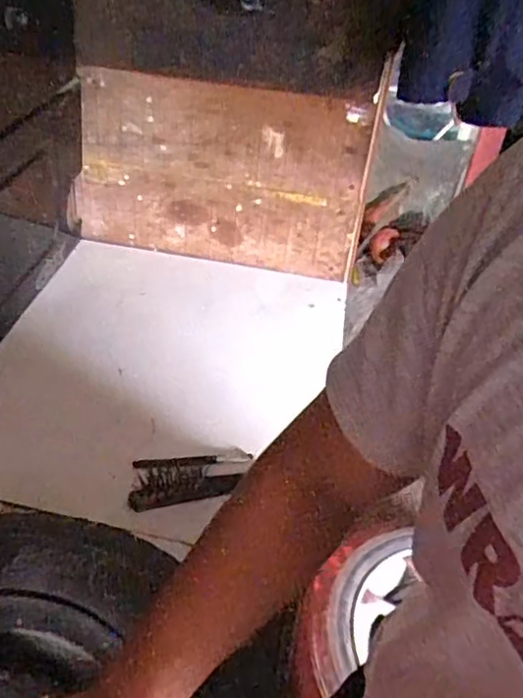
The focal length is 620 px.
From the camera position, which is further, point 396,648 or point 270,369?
point 270,369

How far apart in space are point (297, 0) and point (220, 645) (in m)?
0.856

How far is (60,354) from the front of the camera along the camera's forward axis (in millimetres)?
994

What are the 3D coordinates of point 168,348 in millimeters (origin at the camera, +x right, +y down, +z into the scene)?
(-166, -2, 1080)

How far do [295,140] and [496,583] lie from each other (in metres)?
0.911

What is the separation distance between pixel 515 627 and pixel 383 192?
213.5 centimetres

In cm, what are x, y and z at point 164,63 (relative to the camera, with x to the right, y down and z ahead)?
(-16.5, -48.5, 101.0)

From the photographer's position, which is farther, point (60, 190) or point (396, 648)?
point (60, 190)

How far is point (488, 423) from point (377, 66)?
0.820m

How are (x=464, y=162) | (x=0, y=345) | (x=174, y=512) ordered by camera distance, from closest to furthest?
(x=174, y=512) < (x=0, y=345) < (x=464, y=162)

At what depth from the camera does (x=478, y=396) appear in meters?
0.271

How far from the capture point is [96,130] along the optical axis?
108.6 centimetres

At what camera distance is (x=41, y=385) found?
3.107 feet

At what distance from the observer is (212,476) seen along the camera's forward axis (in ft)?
2.687

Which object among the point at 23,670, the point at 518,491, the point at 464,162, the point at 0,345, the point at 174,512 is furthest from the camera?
the point at 464,162

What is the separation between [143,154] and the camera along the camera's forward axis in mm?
1112

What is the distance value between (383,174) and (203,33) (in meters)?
1.332

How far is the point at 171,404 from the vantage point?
3.348 feet

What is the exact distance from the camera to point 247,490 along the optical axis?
0.463 m

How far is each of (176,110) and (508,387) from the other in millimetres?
921

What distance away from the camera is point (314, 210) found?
1.119 meters

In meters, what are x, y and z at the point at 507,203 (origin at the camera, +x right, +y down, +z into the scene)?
(0.107, -0.064, 0.276)
